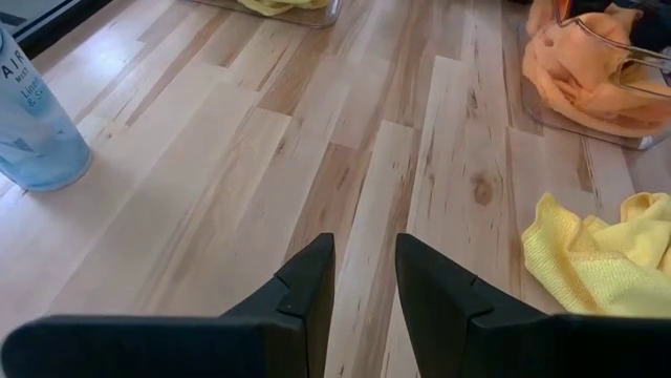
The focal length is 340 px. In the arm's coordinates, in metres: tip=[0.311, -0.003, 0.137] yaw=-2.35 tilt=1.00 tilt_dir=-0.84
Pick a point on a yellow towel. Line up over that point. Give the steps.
Yellow towel: pixel (600, 263)
Spot straight below the gripper: (330, 353)
Offset right in the picture ≈ 0.178 m
Offset up in the picture ≈ 0.049 m
Picture right, in the arm's axes = (cos(yaw), sin(yaw)) = (cos(-2.35), sin(-2.35)) = (-0.703, -0.711)
Picture up, in the arm's axes = (-sin(yaw), cos(yaw)) = (0.711, -0.703)
Move = offset right × picture right + offset up × picture up = 0.178 × (-0.703, -0.711) + 0.049 × (0.711, -0.703) = (-0.090, -0.161) m
Goal = tip + move = (0.311, -0.003) + (-0.090, -0.161) = (0.221, -0.164) m
Length of the move = √((-0.090)² + (-0.161)²) = 0.184 m
Already lined up (within 0.02 m)? 0.184 ≥ 0.02, so no
